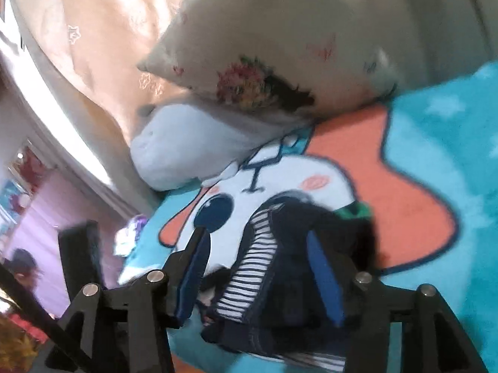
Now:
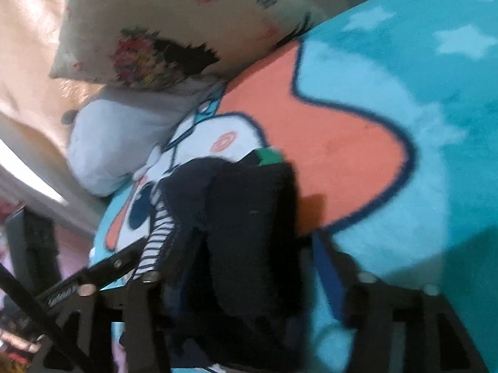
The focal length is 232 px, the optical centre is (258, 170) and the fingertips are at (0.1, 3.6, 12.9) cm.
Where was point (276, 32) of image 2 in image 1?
[369, 94]
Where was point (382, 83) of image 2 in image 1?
[448, 171]
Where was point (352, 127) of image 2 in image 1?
[422, 199]
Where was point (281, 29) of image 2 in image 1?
[373, 92]
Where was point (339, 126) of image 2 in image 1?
[412, 196]
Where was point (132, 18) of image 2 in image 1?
[252, 49]
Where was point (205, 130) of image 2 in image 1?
[293, 164]
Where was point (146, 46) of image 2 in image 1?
[257, 77]
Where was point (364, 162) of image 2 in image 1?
[426, 228]
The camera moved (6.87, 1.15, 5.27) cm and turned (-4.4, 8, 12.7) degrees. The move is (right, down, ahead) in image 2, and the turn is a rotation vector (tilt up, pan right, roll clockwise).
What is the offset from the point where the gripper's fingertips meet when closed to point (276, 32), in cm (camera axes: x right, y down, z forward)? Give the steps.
Same point in image 1: (369, 94)
Lens distortion: too large to triangulate
Depth ≈ 26.6 cm
Right of the camera ≈ 2.4 cm
Down from the camera ≈ -18.3 cm
Offset = (right, down, depth) - fingertips = (2.4, -18.3, 26.6) - (0.1, 3.6, 12.9) = (2.3, -21.9, 13.7) cm
Between the fingers? no
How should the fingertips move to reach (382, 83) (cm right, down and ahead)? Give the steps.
Same point in image 1: (448, 171)
Lens distortion: significant, but it mostly cancels in the depth
Without the rotation = (448, 171) rotated by (4.4, -8, -12.7) degrees = (395, 119)
Parallax in y = 119 - 83 = 36 px
Pixels from centre = 119 - 170 = -51 px
Depth = (focal length * move down - pixels from centre * move ahead) / parallax = (232 * 1.15 - (-51) * 5.27) / 36 = (266.8 - (-268.77)) / 36 = 535.57 / 36 = 14.9 cm
Right of the camera ≈ 9.4 cm
Down from the camera ≈ -6.6 cm
Offset = (right, down, depth) - fingertips = (9.4, -6.6, 14.9) - (0.1, 3.6, 12.9) = (9.3, -10.2, 2.0) cm
Between the fingers? no
